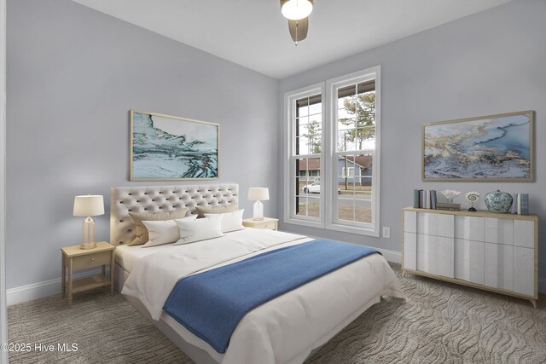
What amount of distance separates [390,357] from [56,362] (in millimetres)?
2347

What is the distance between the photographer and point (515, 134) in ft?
10.0

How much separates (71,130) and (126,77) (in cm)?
92

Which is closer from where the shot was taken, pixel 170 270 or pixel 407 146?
pixel 170 270

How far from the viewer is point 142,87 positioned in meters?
3.53

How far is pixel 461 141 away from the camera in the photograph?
3.40 m

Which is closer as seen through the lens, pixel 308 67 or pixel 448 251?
pixel 448 251

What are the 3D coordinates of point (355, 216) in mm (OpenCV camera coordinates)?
(1343, 571, 4484)

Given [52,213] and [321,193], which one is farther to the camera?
[321,193]

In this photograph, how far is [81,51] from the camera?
3051 mm

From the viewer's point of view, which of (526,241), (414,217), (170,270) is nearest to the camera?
(170,270)

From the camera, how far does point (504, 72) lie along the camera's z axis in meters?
3.13

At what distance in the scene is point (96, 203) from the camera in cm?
282

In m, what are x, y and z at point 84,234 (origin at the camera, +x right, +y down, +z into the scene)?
(-1.96, 0.54, 2.87)

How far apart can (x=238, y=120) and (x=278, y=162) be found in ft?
3.95

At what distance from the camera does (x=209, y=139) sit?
424cm

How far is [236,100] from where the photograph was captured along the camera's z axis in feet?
15.3

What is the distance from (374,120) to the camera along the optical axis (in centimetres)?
421

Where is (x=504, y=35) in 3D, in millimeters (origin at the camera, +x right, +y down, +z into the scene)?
(2632, -1667, 3123)

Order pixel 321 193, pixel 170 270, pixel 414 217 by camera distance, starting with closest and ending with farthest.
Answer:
pixel 170 270
pixel 414 217
pixel 321 193

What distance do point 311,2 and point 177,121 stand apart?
2.36m

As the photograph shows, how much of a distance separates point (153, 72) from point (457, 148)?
158 inches

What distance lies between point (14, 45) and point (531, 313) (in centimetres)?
555
